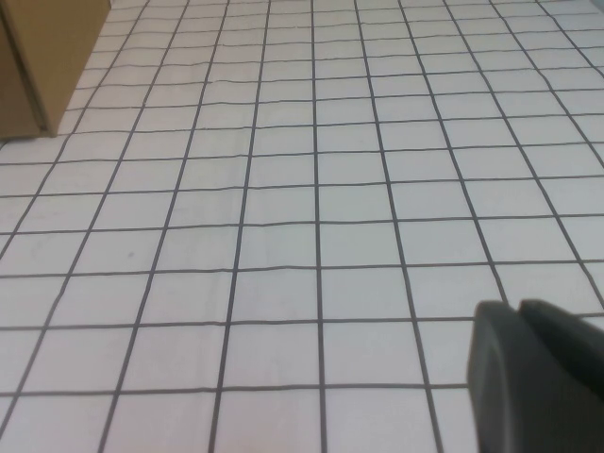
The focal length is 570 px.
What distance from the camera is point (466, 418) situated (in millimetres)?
257

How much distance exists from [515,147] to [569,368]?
369mm

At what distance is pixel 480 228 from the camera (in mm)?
353

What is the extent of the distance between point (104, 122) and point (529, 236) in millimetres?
338

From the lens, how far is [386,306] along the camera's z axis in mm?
308

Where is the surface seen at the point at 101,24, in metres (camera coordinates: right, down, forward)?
(-0.213, -0.231, 0.635)

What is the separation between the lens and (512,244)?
1.120ft

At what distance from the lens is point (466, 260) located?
1.090ft

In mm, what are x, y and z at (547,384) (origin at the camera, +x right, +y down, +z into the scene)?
(33, 20, 74)

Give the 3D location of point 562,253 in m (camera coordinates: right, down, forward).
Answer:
(0.155, 0.012, 0.334)

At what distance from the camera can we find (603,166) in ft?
1.307

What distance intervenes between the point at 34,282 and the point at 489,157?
312 millimetres

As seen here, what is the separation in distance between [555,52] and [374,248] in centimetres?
32.6

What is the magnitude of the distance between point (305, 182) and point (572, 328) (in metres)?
0.308

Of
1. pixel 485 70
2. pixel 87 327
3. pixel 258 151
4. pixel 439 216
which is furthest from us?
pixel 485 70

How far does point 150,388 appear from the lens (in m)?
0.277

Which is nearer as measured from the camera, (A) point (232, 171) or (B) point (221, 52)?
(A) point (232, 171)

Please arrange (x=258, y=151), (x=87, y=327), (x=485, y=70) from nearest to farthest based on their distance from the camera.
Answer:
(x=87, y=327) → (x=258, y=151) → (x=485, y=70)

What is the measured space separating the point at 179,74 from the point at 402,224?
286mm

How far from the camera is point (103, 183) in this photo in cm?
40.9

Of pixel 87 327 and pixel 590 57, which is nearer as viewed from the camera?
pixel 87 327

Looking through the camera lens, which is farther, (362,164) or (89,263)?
(362,164)

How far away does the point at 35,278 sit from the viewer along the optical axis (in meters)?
0.339
